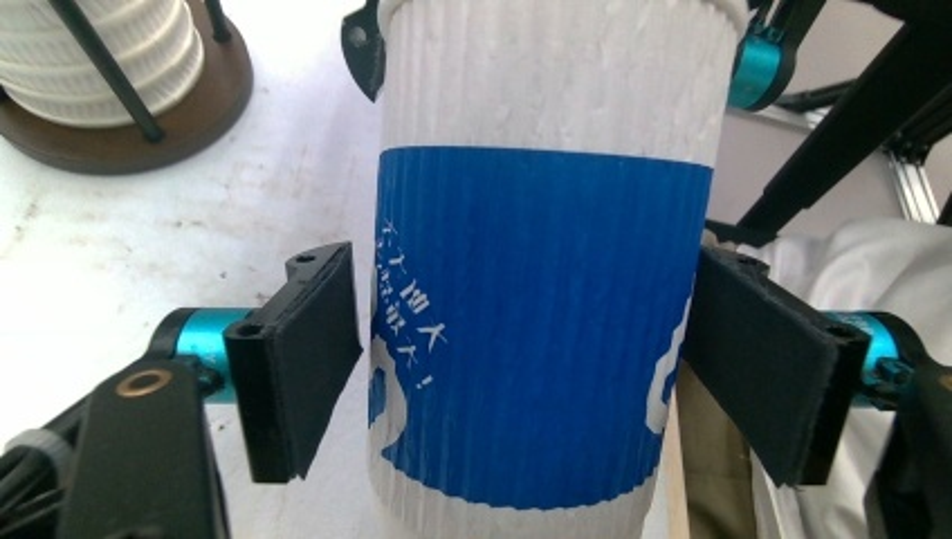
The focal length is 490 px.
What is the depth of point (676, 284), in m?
0.07
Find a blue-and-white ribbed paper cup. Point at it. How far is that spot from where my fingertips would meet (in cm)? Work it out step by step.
Where the fingertips would meet: pixel (517, 301), depth ≈ 11.4 cm
Blue-and-white ribbed paper cup: pixel (557, 95), depth ≈ 6.0 cm
Forward = object depth − fingertip depth = 6.0 − 11.4 = -5.4 cm
Right of the fingertips ≈ 0.1 cm
Down from the fingertips ≈ -2.9 cm
Distance = √(forward² + right² + down²) = √((-5.4)² + 0.1² + (-2.9)²) = 6.1 cm
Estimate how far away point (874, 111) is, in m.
0.37
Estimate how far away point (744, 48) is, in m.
0.10
